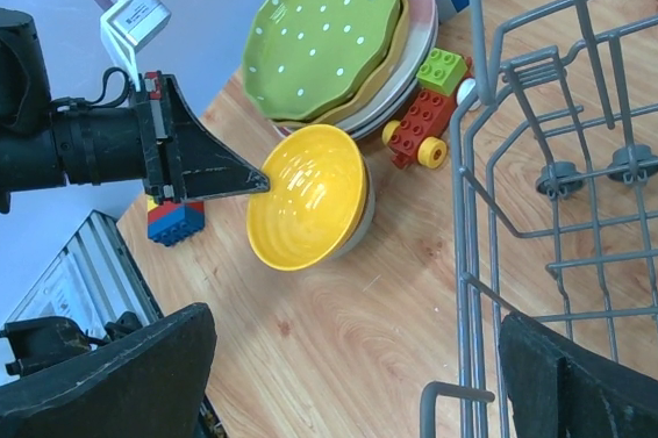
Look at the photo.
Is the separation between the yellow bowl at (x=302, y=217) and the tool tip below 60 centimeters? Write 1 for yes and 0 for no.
1
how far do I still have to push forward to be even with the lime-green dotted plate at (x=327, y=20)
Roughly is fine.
Approx. 42 centimeters
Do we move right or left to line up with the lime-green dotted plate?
Left
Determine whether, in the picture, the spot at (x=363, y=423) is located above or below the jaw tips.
Below
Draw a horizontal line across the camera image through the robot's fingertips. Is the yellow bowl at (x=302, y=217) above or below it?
Above
